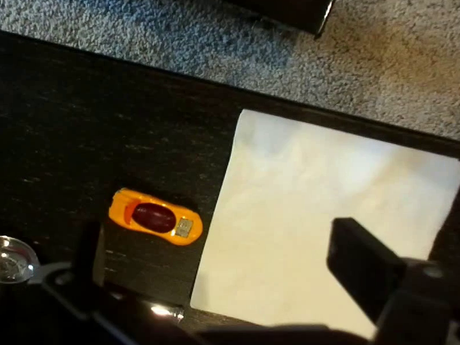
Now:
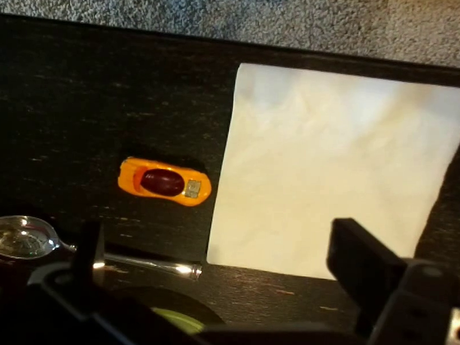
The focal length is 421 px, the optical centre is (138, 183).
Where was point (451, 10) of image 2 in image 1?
[437, 94]
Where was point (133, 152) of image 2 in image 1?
[127, 184]
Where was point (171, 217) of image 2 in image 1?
[158, 255]
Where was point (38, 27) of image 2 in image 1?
[49, 51]
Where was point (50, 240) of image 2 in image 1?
[30, 266]
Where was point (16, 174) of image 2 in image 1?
[5, 193]
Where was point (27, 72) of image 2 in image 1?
[31, 93]
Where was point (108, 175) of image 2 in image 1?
[99, 205]
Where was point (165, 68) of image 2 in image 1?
[169, 104]
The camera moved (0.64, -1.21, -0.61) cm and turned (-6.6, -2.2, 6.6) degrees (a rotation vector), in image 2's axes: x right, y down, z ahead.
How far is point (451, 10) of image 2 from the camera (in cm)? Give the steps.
Same point in image 1: (437, 94)
Lens distortion: small
Corrected for the turn = (437, 94) rotated by (6.6, 2.2, -6.6) degrees = (458, 1)
Shift in y = 1 − 10 = -9 px, too small to triangulate
Depth by eye ≈ 63.4 cm
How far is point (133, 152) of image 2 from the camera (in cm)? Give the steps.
Same point in image 1: (127, 184)
Lens distortion: small
Corrected for the turn = (127, 184) rotated by (6.6, 2.2, -6.6) degrees = (141, 136)
Shift in y = 136 − 152 = -16 px
Pixels from centre = 136 − 183 = -47 px
Depth = (focal length × move down − pixels from centre × move ahead) ÷ shift = (421 × (-1.21) − (-47) × (-0.61)) ÷ (-16) = (-509.41 − 28.67) ÷ (-16) = -538.08 ÷ (-16) = 33.6 cm
